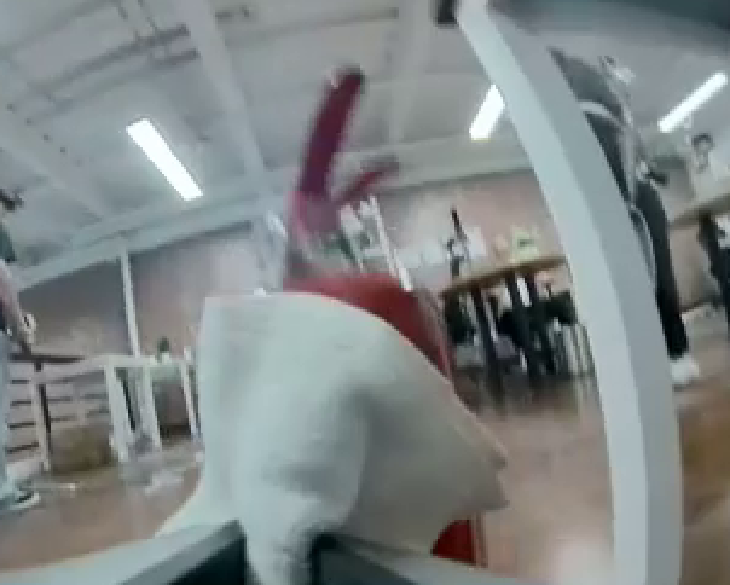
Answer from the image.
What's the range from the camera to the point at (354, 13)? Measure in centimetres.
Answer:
Maybe 262.1cm.
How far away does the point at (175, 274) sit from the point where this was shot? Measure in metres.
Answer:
The camera is 3.878m from the point at (175, 274).
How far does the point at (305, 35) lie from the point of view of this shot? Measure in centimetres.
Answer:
I'd estimate 269.3cm.
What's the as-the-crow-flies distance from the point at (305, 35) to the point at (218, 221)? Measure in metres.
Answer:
Close to 2.246m.
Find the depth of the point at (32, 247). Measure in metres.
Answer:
About 3.718m from the camera.
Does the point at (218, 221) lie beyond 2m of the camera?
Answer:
yes
